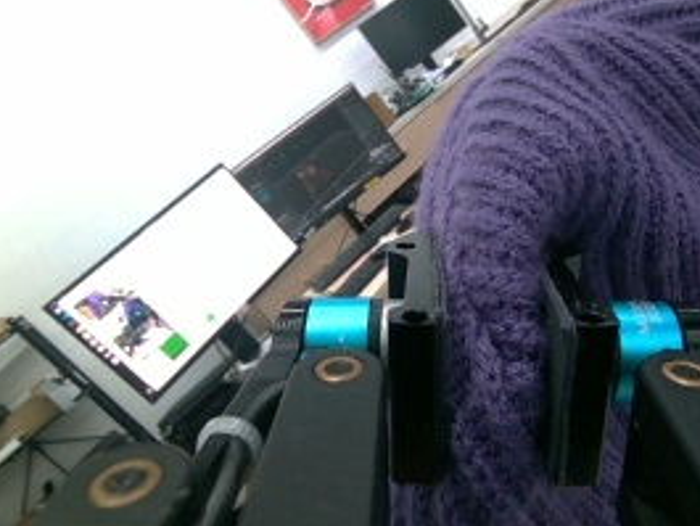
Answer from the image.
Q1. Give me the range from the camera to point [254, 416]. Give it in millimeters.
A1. 75 millimeters

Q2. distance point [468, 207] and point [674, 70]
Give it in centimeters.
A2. 6.9 centimeters

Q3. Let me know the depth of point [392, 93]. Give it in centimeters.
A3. 302.2 centimeters

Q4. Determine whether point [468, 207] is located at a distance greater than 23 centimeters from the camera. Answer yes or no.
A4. No

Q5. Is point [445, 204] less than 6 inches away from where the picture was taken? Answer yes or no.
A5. Yes

